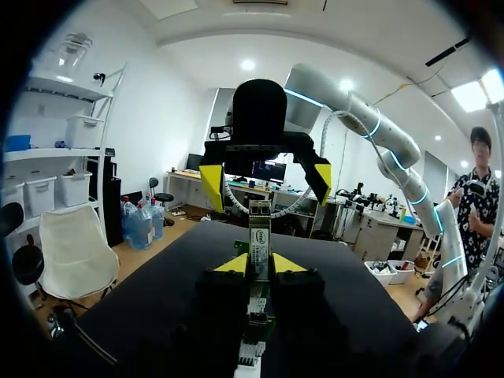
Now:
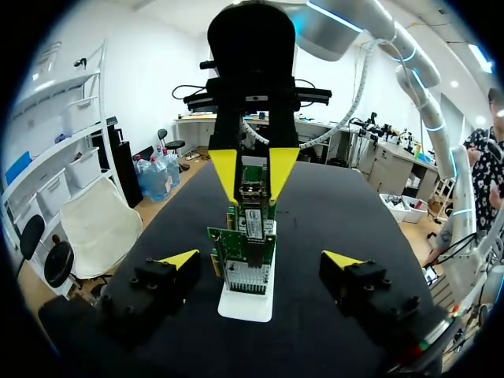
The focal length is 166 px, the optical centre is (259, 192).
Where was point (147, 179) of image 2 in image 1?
[131, 224]
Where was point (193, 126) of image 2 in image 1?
[183, 183]
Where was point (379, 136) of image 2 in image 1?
[364, 206]
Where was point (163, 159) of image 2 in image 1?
[150, 208]
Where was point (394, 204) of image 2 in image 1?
[380, 270]
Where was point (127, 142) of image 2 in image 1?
[119, 180]
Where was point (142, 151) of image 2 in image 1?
[131, 194]
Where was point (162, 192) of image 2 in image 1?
[143, 241]
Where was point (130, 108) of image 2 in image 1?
[129, 146]
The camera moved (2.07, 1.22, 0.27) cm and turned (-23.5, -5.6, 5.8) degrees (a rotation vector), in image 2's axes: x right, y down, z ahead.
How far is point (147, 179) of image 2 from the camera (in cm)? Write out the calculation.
Same point in image 1: (131, 224)
Lens distortion: too large to triangulate
Depth ≈ 153.9 cm
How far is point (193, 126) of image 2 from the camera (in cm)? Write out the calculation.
Same point in image 1: (183, 183)
Lens distortion: too large to triangulate
Depth ≈ 296.4 cm
